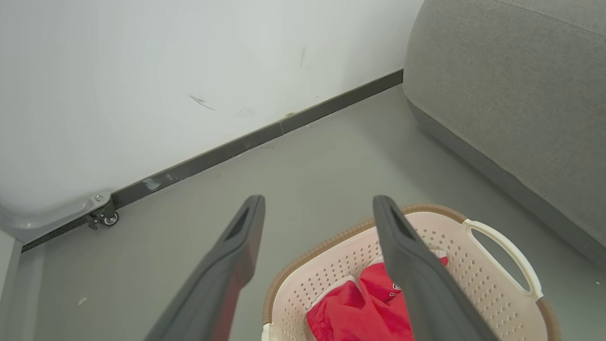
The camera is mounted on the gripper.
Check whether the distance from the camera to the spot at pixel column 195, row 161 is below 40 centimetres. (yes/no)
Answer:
no
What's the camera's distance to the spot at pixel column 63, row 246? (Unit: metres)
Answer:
Around 0.663 metres.
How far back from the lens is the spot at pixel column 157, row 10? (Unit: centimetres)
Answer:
Approximately 49.1 centimetres.
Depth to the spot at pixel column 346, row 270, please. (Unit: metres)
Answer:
Roughly 0.399 metres.
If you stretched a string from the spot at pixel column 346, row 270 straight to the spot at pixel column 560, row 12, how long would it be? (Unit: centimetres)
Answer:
It comes to 43.6 centimetres.
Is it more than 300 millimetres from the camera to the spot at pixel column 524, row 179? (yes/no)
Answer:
yes
